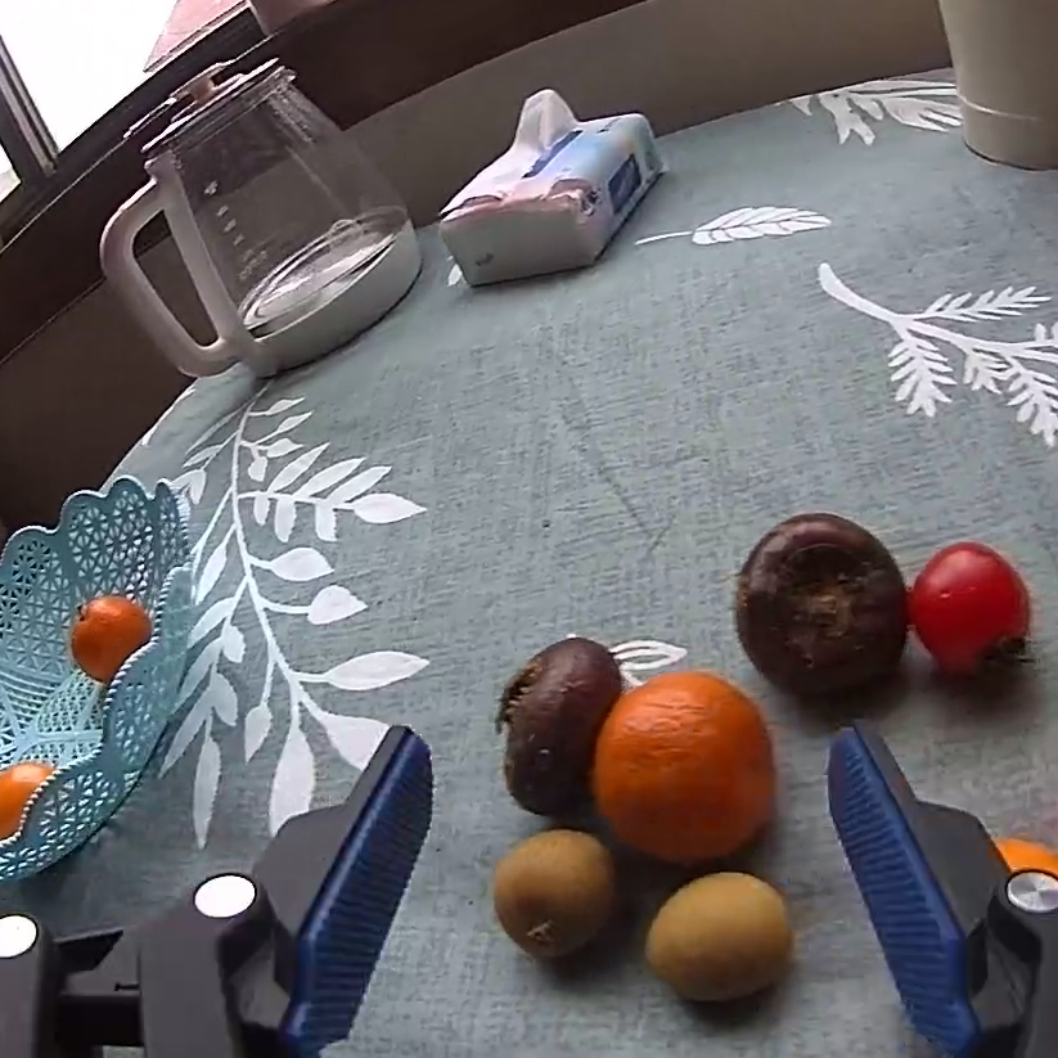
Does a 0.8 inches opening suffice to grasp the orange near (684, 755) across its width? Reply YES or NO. NO.
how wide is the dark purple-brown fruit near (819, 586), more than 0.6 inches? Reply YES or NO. YES.
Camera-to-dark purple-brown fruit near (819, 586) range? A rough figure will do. 7 inches.
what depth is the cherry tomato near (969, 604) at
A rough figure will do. 6 inches.
